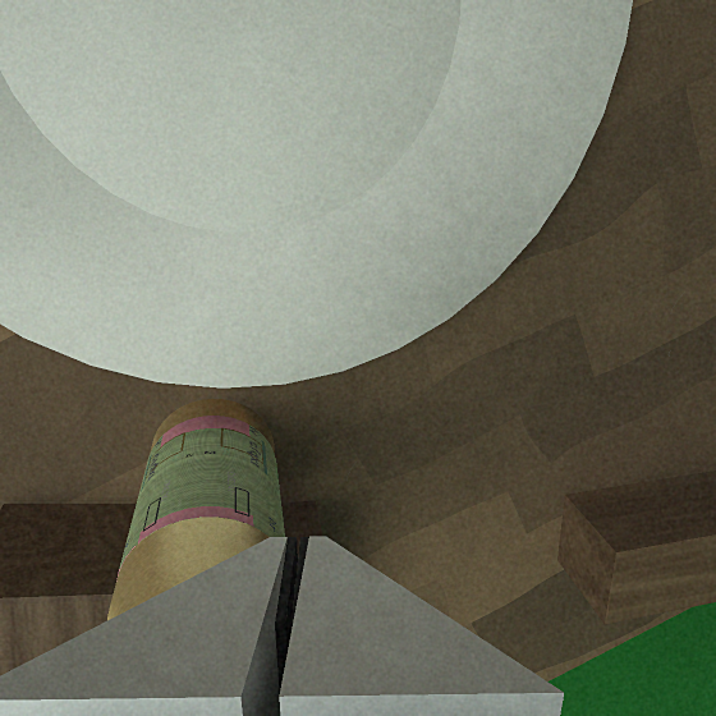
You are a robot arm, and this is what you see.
Gripper needs to face the block at pixel (56,573). What's the shift across and up/down? (Unit: cm)
For the TCP to aim directly at the block at pixel (56,573), the required in-plane correction is 9.3 centimeters left and 6.4 centimeters down.
Gripper needs to face the surface at (115,60). What's the shift across and up/down? (Unit: cm)
For the TCP to aim directly at the surface at (115,60), the required in-plane correction is 6.3 centimeters left and 10.0 centimeters up.
Gripper needs to face the surface at (601,602). What's the shift across and up/down? (Unit: cm)
For the TCP to aim directly at the surface at (601,602), the required in-plane correction is 12.5 centimeters right and 12.2 centimeters down.
